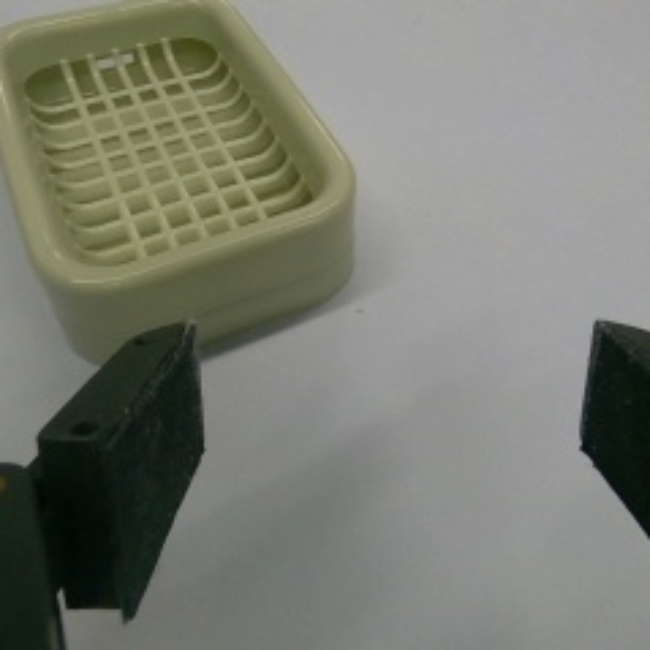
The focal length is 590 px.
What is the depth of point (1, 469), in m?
0.068
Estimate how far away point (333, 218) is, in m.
0.152
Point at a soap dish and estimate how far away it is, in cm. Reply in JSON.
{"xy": [178, 169], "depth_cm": 18.2}
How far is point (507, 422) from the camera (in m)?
0.154
